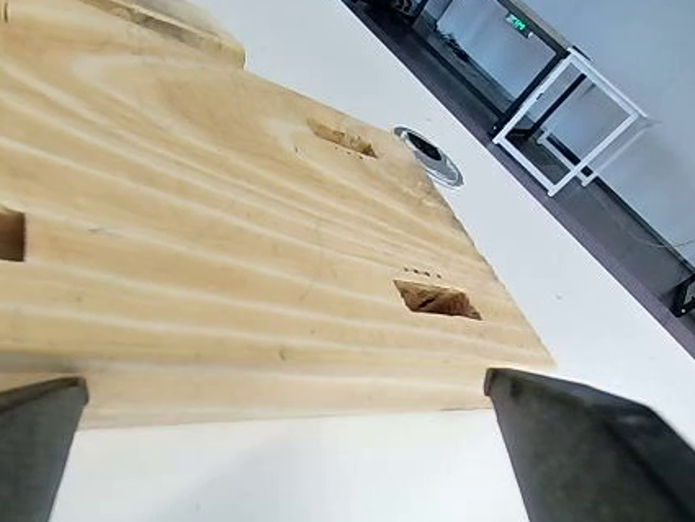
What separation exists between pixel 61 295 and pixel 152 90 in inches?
3.66

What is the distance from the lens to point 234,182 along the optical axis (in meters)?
0.147

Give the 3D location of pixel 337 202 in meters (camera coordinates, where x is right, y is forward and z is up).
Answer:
(-0.004, 0.180, 0.020)

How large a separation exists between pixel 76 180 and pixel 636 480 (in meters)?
0.116

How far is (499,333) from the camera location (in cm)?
17.9

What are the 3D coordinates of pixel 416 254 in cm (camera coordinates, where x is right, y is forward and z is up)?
(2.5, 18.5, 0.2)

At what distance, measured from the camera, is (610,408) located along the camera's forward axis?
70 millimetres

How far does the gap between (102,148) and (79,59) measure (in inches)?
1.75

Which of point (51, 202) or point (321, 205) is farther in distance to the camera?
point (321, 205)

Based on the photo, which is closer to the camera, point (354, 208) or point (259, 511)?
point (259, 511)

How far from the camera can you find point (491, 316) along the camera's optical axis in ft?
0.601

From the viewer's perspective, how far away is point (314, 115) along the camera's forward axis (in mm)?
220

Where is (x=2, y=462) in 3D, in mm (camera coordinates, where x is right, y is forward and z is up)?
(-47, 62, -27)

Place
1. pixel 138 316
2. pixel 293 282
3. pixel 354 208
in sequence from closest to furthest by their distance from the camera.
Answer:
1. pixel 138 316
2. pixel 293 282
3. pixel 354 208

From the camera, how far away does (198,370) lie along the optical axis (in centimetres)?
10.2

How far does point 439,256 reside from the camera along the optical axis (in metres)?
0.195

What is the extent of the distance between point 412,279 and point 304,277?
0.045 m

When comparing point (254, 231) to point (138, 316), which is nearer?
point (138, 316)

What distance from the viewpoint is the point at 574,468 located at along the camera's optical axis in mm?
72

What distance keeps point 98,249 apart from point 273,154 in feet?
0.280

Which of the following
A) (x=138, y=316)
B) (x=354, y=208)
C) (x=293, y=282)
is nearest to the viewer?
(x=138, y=316)

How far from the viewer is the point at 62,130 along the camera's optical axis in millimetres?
117
